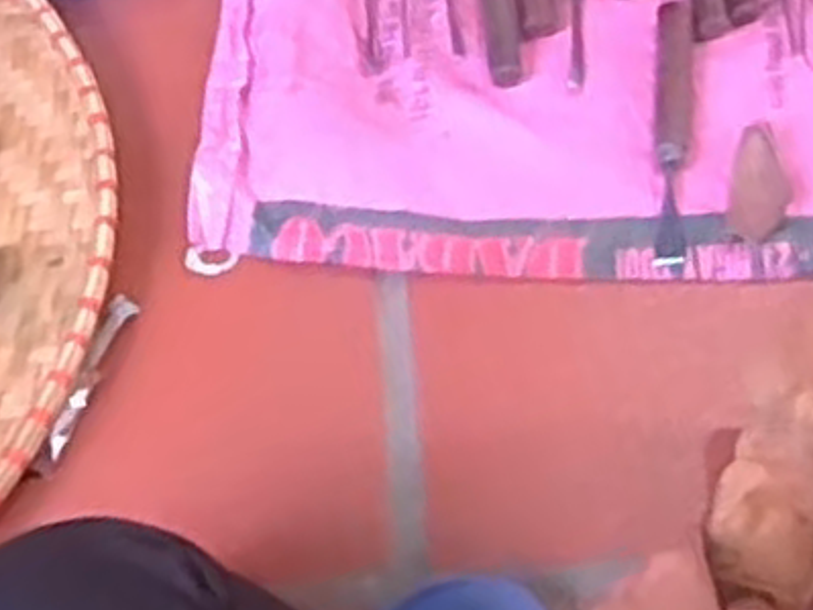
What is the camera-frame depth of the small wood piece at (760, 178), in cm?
76.0
